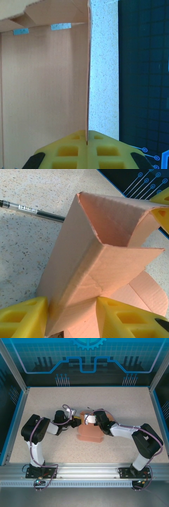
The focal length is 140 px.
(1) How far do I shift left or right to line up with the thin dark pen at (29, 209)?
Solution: Left: 6.1 centimetres
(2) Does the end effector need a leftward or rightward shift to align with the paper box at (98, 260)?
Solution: Right
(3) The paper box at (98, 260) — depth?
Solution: 6.0 centimetres
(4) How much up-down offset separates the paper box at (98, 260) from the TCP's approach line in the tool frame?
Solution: Up: 4.3 centimetres
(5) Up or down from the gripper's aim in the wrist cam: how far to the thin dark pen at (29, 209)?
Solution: Up: 4.1 centimetres
